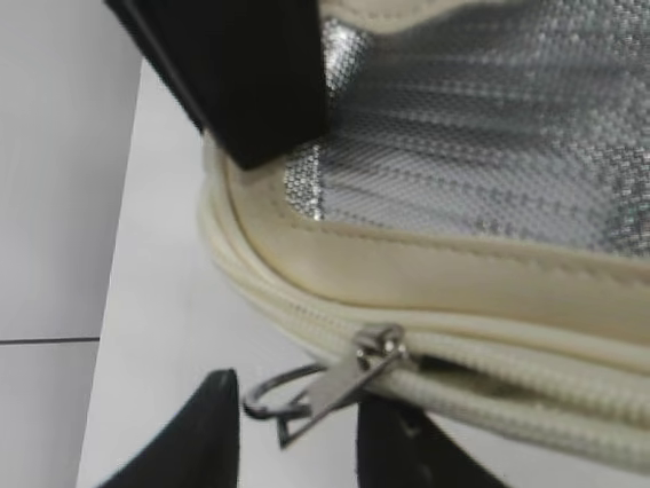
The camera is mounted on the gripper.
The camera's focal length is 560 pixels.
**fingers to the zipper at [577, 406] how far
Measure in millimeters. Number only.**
57

